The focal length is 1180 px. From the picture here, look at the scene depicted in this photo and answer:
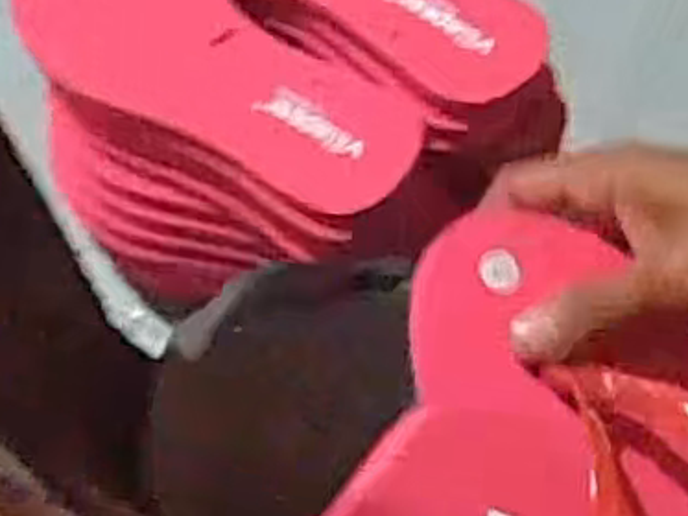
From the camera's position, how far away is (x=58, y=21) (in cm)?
62.8

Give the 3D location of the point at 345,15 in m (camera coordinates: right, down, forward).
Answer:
(0.002, -0.124, 0.619)

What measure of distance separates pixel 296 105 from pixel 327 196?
4.8cm

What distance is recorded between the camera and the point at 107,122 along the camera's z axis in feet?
2.059

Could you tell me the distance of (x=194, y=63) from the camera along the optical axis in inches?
24.48

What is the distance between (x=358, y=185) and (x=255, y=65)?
81 millimetres

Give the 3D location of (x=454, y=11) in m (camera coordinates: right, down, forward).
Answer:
(0.057, -0.124, 0.608)

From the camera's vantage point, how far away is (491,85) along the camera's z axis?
0.593 meters

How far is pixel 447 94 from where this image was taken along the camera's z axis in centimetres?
59.6

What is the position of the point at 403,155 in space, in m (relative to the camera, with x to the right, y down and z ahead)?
(0.031, -0.051, 0.602)

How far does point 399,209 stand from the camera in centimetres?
60.9

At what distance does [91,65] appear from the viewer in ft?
2.038

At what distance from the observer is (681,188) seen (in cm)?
35.2

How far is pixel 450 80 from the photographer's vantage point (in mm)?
598

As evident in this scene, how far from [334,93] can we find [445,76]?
57 mm
